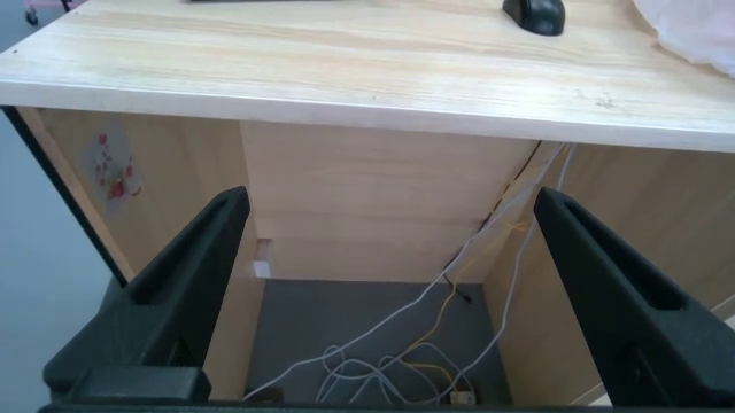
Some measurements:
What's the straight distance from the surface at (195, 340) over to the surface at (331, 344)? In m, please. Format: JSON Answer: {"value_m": 1.062}
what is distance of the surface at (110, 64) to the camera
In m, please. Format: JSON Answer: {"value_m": 0.308}
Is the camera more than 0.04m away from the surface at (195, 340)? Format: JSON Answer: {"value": true}
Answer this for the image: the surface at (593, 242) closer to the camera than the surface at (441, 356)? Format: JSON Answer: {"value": true}
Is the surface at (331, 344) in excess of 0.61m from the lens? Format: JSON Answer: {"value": true}
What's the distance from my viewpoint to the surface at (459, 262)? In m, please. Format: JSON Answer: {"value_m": 1.175}
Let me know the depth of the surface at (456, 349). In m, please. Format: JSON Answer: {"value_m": 1.122}
